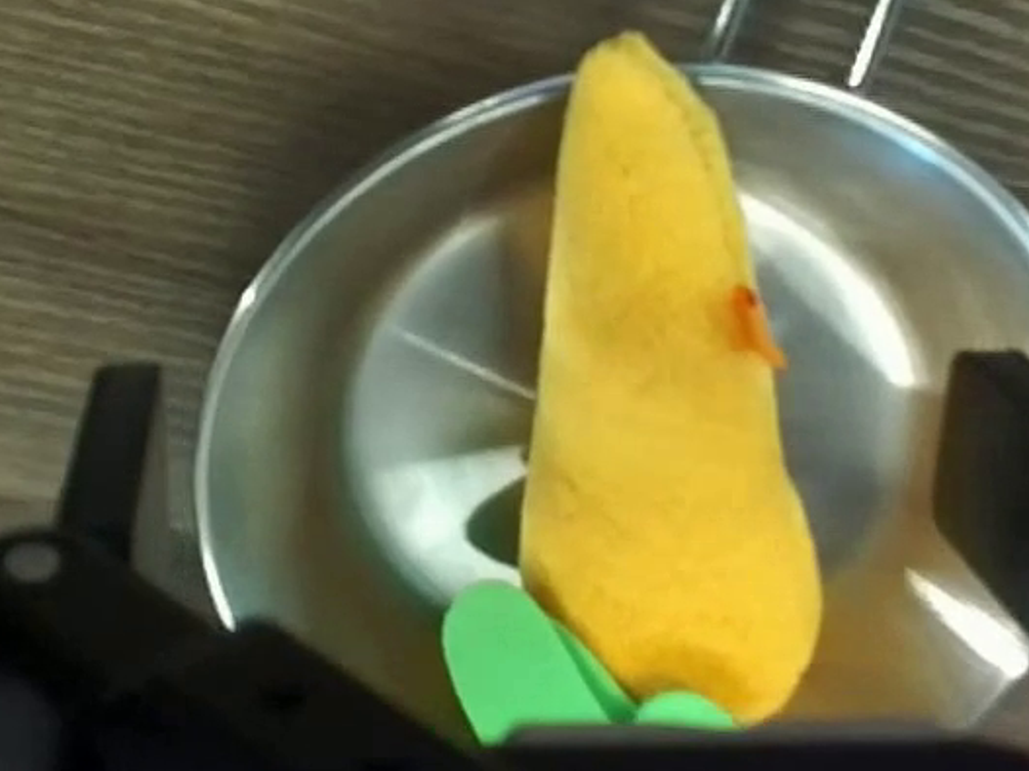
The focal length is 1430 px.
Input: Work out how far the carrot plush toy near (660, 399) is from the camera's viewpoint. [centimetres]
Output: 20.2 centimetres
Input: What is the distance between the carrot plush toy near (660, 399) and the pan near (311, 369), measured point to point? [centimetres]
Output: 5.9 centimetres
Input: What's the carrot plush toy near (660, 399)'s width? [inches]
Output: 1.4 inches
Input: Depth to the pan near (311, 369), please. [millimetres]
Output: 234 millimetres
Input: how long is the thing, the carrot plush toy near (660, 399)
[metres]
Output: 0.093 metres
